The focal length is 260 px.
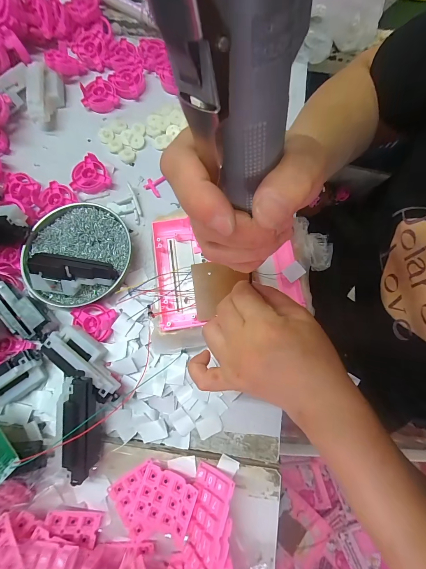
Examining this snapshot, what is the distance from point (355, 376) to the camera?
367 mm

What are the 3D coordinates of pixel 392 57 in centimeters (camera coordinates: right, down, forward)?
(16.7, -21.1, 23.9)

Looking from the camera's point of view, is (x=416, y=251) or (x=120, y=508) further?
(x=120, y=508)

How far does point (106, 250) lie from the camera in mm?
347

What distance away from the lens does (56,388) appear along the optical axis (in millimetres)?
304

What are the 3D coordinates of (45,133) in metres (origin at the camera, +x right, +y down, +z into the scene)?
(-0.256, -0.231, 0.394)

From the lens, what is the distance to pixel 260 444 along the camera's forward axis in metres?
0.298

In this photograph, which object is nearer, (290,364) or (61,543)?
(290,364)

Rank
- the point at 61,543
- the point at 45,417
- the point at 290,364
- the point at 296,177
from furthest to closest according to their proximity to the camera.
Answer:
the point at 45,417 > the point at 61,543 > the point at 290,364 > the point at 296,177

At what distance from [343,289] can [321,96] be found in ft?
0.797

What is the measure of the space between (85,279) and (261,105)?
28.6 cm

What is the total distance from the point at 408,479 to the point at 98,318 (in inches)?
12.99

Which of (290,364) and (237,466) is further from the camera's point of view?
(237,466)

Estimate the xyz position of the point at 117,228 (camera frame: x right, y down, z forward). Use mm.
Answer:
(-127, -74, 344)

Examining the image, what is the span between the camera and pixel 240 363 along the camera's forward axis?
196mm

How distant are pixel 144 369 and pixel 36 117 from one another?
1.263ft

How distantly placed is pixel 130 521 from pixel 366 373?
13.34 inches

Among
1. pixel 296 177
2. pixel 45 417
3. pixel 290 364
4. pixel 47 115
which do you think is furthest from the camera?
pixel 47 115

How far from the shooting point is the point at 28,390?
30.2cm

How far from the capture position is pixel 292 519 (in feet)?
2.429

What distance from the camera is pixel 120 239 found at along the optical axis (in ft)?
1.134

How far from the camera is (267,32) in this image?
73 mm

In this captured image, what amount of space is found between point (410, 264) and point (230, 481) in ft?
0.846
